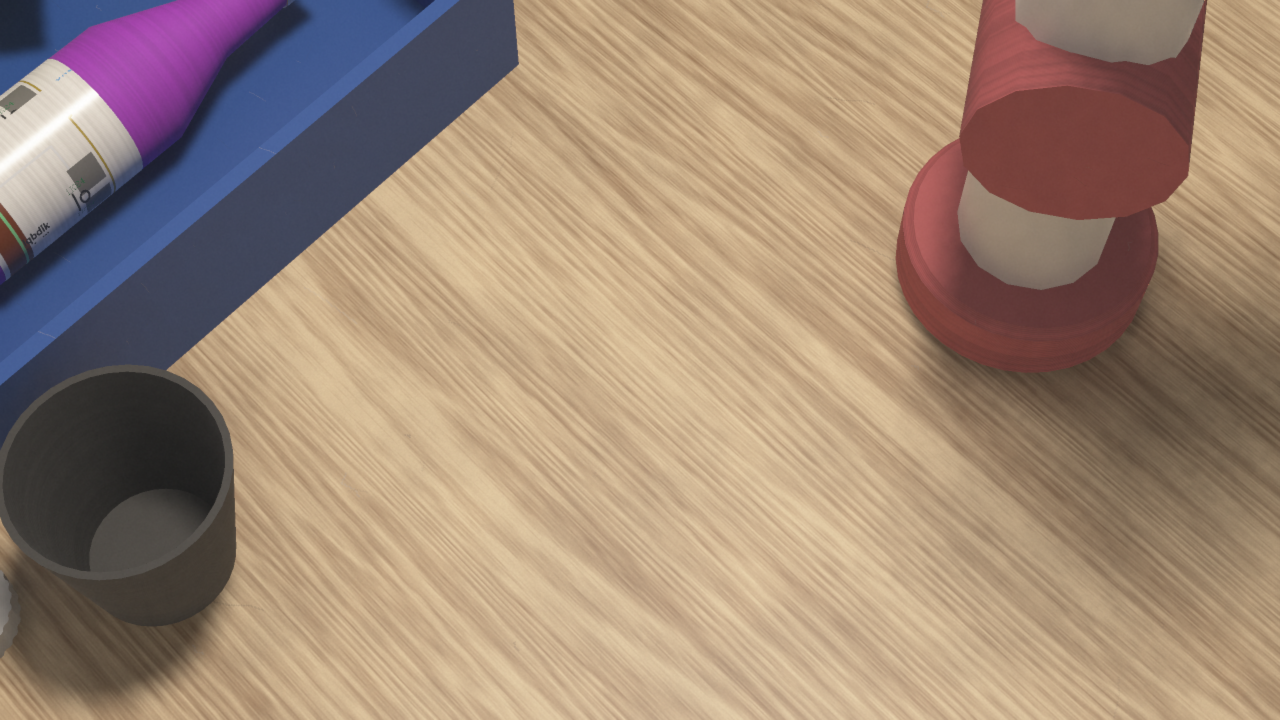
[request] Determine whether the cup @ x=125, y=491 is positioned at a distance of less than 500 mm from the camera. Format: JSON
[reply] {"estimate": false}
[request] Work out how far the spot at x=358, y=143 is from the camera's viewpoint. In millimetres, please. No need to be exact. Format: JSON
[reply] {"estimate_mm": 851}
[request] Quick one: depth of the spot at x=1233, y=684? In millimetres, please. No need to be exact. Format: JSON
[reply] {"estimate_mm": 781}
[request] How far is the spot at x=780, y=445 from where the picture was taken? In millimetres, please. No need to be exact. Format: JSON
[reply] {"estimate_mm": 828}
